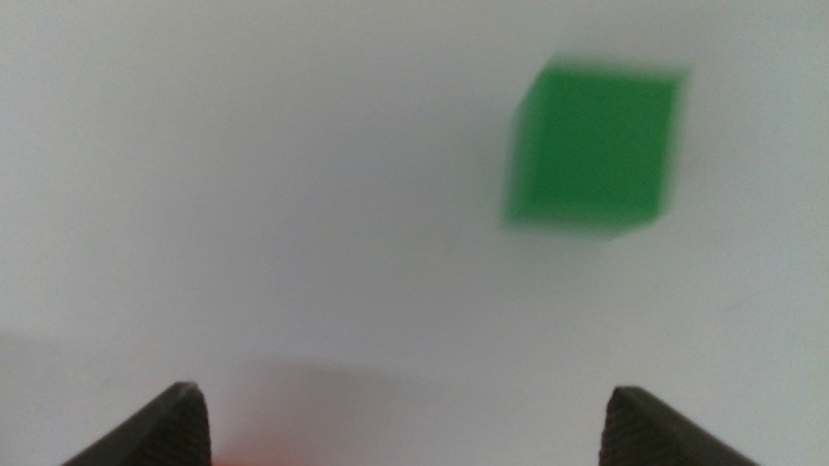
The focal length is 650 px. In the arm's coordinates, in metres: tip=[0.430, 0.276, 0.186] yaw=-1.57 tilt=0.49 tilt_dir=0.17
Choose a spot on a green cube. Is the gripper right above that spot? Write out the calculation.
Green cube: pixel (594, 146)
Where the gripper would land: (419, 380)
Error right in the image ~ 0.063 m
Error up in the image ~ 0.086 m
Image right, in the arm's axes = (cos(yaw), sin(yaw)) = (cos(-1.57), sin(-1.57)) = (0.001, -1.000)
Image up, in the arm's axes = (-sin(yaw), cos(yaw)) = (1.000, 0.001)
Move = error right * image right + error up * image up = 0.063 * (0.001, -1.000) + 0.086 * (1.000, 0.001) = (0.086, -0.063) m
New position = tip + move = (0.430, 0.276) + (0.086, -0.063) = (0.516, 0.213) m
Distance to move = sqrt(0.086**2 + (-0.063)**2) = 0.107 m
Lined up (within 0.02 m)? 0.107 >= 0.02, so no
